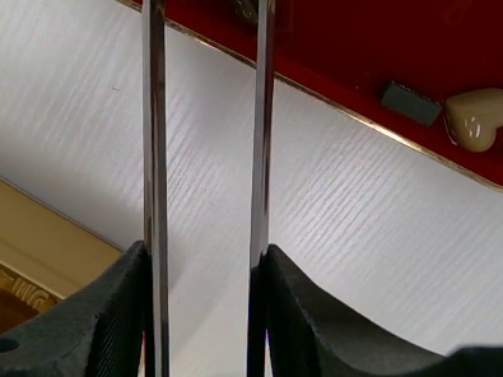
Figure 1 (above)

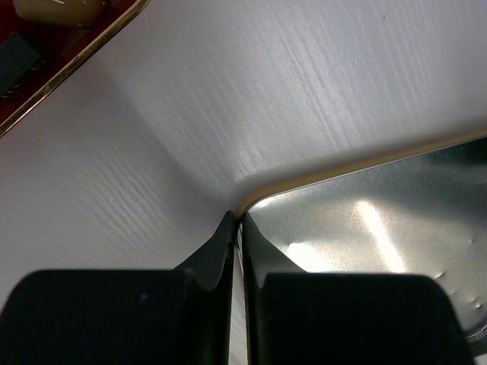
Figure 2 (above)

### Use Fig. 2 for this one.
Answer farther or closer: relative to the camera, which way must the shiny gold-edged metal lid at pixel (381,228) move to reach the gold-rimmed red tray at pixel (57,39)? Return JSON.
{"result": "closer"}

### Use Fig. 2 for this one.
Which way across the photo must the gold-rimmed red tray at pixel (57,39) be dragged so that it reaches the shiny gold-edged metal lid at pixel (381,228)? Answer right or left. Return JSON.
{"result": "right"}

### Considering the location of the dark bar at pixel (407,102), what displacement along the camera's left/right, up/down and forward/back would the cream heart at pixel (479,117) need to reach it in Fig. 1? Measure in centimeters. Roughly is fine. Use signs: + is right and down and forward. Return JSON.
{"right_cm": -3, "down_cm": -1, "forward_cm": 0}

